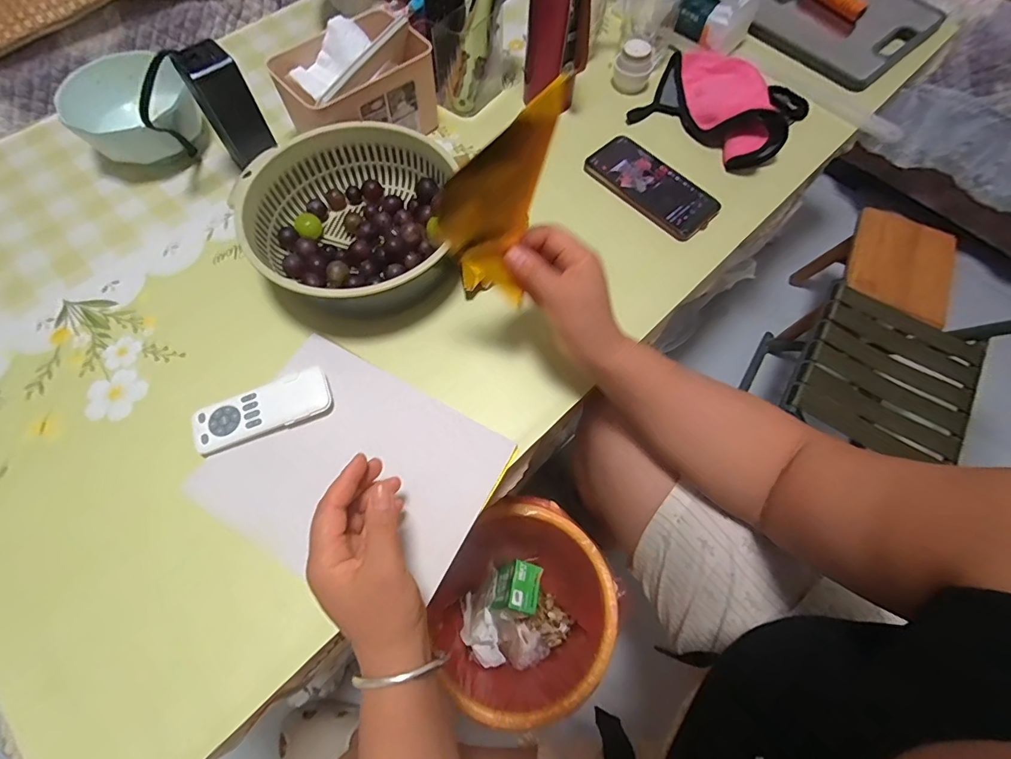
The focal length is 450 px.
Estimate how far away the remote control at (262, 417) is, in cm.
43.2
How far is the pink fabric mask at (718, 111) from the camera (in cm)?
60.2
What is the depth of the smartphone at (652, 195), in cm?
56.2
